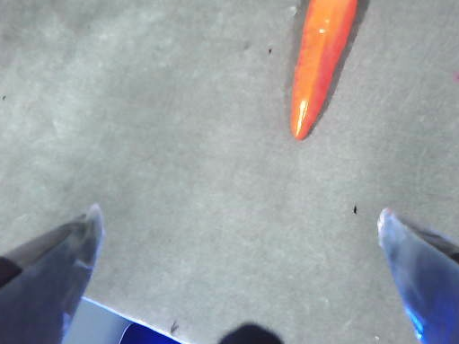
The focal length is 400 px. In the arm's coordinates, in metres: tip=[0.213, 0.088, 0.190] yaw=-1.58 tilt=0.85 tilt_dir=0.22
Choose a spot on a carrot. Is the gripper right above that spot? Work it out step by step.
Carrot: at (322, 41)
Where the gripper would land: (303, 286)
Error right in the picture ≈ 0.030 m
Error up in the picture ≈ 0.181 m
Picture right, in the arm's axes = (cos(yaw), sin(yaw)) = (cos(-1.58), sin(-1.58)) = (-0.009, -1.000)
Picture up, in the arm's axes = (-sin(yaw), cos(yaw)) = (1.000, -0.009)
Move = error right × picture right + error up × picture up = 0.030 × (-0.009, -1.000) + 0.181 × (1.000, -0.009) = (0.181, -0.032) m
Goal = tip + move = (0.213, 0.088) + (0.181, -0.032) = (0.394, 0.056) m
Length of the move = √(0.181² + (-0.032)²) = 0.184 m
Lined up (within 0.02 m)? 0.184 ≥ 0.02, so no
